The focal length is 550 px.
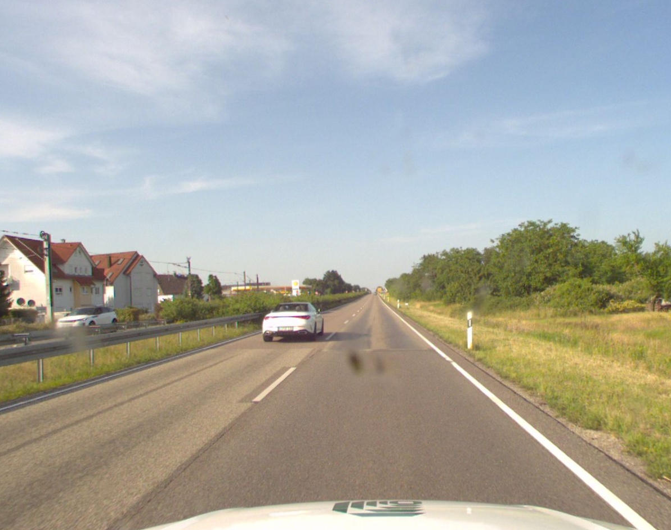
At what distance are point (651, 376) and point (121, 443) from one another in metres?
10.2

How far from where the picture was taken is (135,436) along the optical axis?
6296 millimetres

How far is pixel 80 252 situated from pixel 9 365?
251 ft

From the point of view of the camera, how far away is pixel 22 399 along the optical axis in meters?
9.09

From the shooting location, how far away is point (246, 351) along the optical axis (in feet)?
53.5

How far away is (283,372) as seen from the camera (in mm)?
11269

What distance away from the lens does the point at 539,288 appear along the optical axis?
6272 centimetres

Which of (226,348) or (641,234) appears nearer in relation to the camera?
(226,348)

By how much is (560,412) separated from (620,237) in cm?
4308

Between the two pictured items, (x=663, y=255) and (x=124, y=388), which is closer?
(x=124, y=388)

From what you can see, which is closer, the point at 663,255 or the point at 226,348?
the point at 226,348

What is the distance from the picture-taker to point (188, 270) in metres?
71.3

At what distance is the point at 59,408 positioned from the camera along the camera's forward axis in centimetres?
812

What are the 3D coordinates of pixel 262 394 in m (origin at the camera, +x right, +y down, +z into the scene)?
(-1.15, 2.07, 8.76)

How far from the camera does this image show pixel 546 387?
8587mm

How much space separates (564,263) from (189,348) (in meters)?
53.6

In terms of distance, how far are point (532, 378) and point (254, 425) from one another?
5.55 m

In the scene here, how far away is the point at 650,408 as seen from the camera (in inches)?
283

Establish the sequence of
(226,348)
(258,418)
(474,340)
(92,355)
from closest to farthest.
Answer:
(258,418) → (92,355) → (226,348) → (474,340)

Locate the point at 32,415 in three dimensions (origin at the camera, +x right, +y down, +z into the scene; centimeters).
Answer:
(-412, 205, 766)

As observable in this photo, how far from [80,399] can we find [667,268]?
1802 inches

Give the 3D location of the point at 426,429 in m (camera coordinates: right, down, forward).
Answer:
(1.06, 1.87, 6.11)

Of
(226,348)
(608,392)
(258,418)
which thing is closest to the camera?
(258,418)
